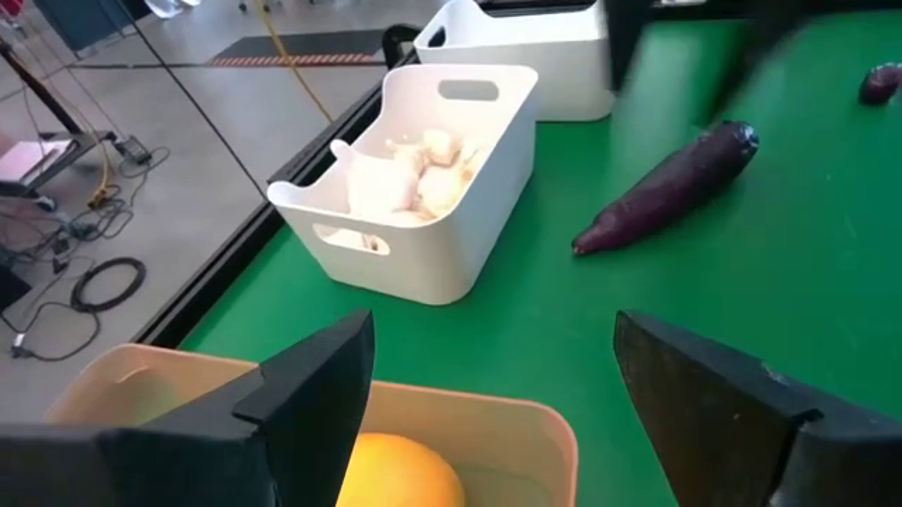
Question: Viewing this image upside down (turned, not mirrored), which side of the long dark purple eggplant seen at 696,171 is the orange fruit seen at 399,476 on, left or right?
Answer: Right.

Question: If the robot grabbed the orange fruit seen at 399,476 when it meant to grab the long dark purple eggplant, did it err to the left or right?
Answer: Left.

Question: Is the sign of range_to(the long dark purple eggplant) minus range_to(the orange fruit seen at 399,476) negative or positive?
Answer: Positive.

